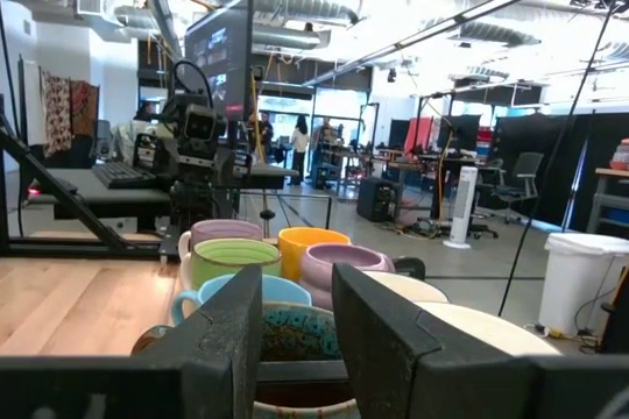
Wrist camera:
What is the depth gap between the gripper fingertips and the dark mug at column 296, row 332, along the approach direction only?
A. 6.6 cm
B. 10.3 cm
C. 16.2 cm
Answer:
B
In the gripper frame, what's the up/down move from the current aim to the dark mug at column 296, row 332?
A. 9.9 cm up
B. 9.9 cm down
Answer:
B
